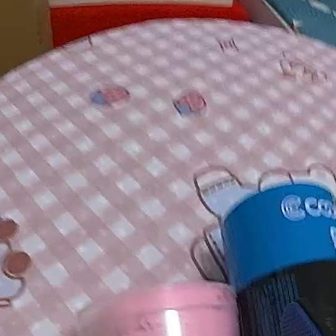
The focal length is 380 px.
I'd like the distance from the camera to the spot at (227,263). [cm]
17.1 cm
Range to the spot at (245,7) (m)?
1.428 m
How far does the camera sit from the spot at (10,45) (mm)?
876 mm
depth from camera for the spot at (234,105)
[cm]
30.9 cm
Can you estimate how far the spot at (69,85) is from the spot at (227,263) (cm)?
21.2 cm
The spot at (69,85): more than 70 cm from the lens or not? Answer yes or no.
No
